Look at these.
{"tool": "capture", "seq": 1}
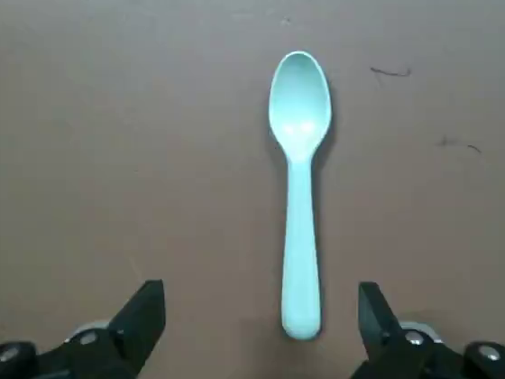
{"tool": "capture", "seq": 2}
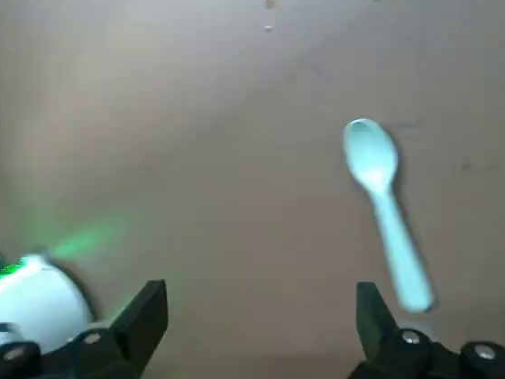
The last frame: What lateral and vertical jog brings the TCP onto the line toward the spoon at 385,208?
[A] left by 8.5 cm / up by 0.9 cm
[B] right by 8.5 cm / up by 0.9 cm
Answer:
B
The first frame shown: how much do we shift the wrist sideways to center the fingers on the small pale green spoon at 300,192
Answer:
right by 1.7 cm
